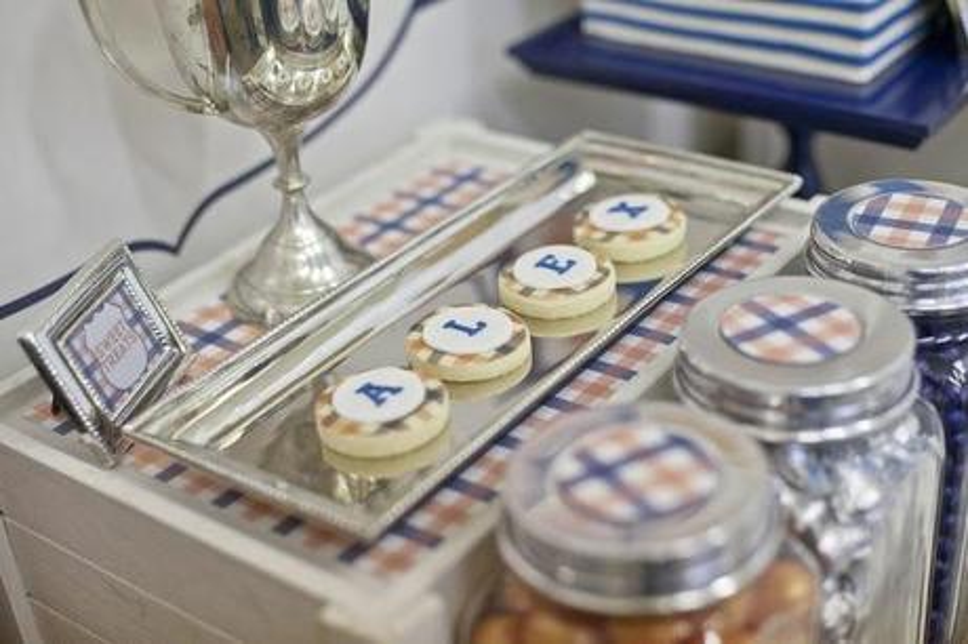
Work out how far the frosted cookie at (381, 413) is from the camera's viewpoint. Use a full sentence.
The frosted cookie at (381, 413) is at a depth of 0.828 m.

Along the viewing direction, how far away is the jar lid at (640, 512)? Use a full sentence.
The camera is separated from the jar lid at (640, 512) by 0.723 m.

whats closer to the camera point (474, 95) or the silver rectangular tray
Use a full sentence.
Comparing how far point (474, 95) and the silver rectangular tray are from the camera, the nearer is the silver rectangular tray.

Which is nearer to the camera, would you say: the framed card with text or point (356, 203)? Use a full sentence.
In this photo, of the framed card with text and point (356, 203), the one closer to the camera is the framed card with text.

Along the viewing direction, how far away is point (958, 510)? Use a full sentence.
From the viewpoint of this photo, point (958, 510) is 0.882 m away.

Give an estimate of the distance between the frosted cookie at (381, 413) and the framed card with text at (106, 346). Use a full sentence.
The distance of the frosted cookie at (381, 413) from the framed card with text at (106, 346) is about 0.116 m.

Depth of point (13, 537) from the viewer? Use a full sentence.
The camera's distance to point (13, 537) comes out to 0.901 m.

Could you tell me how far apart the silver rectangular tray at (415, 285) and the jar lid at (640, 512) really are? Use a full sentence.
A straight line from the silver rectangular tray at (415, 285) to the jar lid at (640, 512) would be 0.249 m long.

